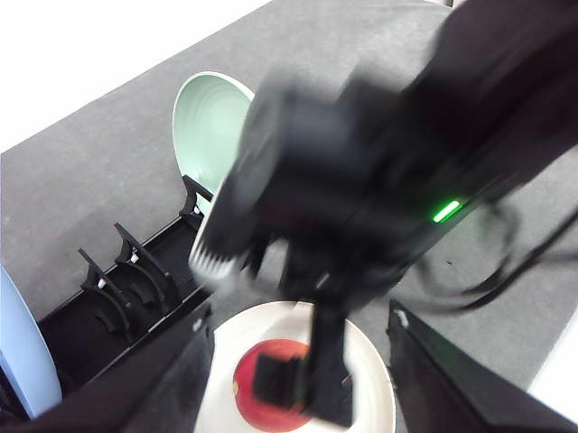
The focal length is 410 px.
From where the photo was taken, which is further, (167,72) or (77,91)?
(167,72)

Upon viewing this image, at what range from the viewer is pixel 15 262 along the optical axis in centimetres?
53.8

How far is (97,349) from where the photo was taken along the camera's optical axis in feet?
1.457

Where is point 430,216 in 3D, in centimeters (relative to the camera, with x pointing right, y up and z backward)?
(5.3, 0.0, -16.7)

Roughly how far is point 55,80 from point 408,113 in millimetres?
726

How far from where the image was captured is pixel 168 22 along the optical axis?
0.782m

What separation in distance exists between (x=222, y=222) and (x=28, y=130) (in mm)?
673

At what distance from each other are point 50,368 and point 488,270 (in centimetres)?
44.2

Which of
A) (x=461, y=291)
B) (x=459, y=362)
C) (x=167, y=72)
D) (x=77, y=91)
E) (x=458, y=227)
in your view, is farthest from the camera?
(x=167, y=72)

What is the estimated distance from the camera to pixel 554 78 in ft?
0.423

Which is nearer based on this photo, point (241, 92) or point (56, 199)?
point (241, 92)

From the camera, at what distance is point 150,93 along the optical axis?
745 millimetres

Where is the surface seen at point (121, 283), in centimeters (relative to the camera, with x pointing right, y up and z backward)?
(-21.2, -8.0, -48.7)

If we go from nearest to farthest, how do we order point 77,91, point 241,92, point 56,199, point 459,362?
point 459,362 < point 241,92 < point 56,199 < point 77,91

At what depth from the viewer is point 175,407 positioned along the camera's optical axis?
0.092 m

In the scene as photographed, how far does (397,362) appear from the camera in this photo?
113 mm

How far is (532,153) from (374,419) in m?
0.316

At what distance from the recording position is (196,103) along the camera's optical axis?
488 mm

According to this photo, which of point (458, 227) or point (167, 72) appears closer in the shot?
point (458, 227)

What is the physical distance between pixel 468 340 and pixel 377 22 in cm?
65.6

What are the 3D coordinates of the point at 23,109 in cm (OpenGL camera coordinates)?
(-45.6, 17.5, -67.6)

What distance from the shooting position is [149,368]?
86 mm

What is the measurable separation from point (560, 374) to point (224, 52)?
746 mm
